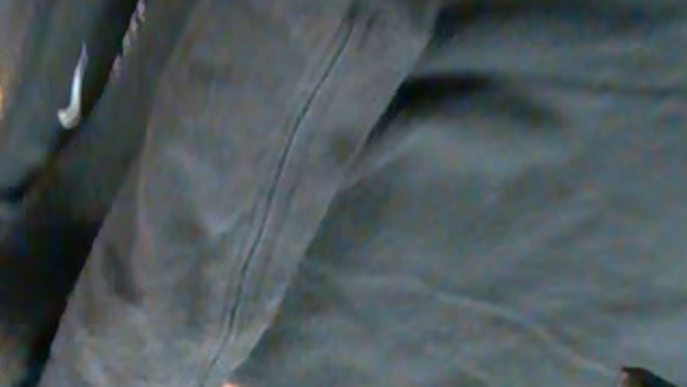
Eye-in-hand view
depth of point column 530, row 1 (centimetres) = 16.0
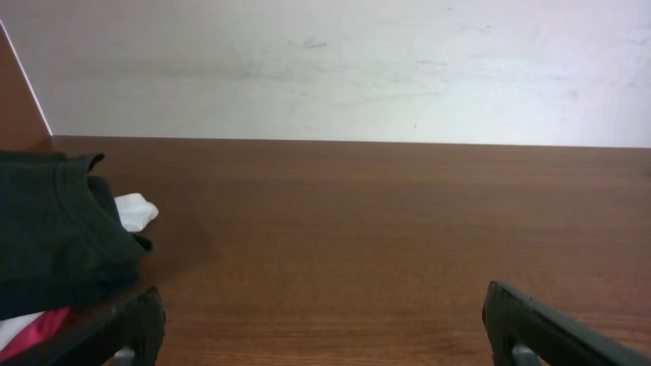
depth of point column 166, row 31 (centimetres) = 53.5
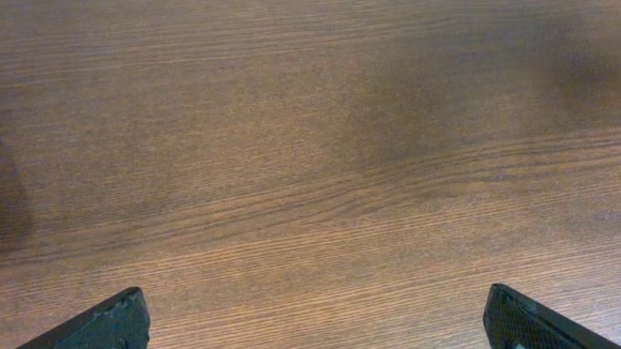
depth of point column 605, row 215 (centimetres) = 28.7
